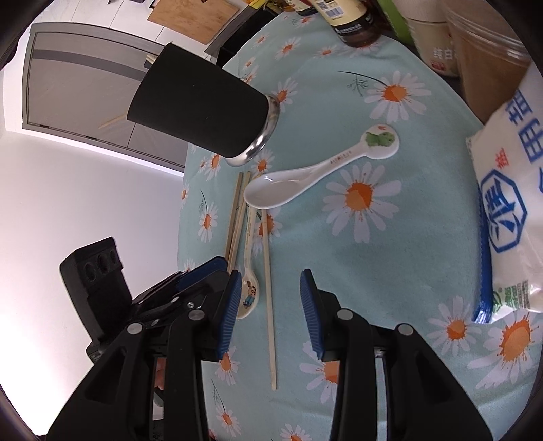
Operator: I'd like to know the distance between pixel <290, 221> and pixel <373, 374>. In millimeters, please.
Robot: About 152mm
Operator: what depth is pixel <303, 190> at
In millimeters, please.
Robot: About 176mm
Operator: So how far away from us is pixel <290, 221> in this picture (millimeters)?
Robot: About 190mm
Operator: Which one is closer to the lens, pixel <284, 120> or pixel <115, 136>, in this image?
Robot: Pixel <284, 120>
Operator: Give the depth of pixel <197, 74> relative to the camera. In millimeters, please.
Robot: About 167mm
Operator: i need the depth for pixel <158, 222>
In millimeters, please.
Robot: About 1406mm
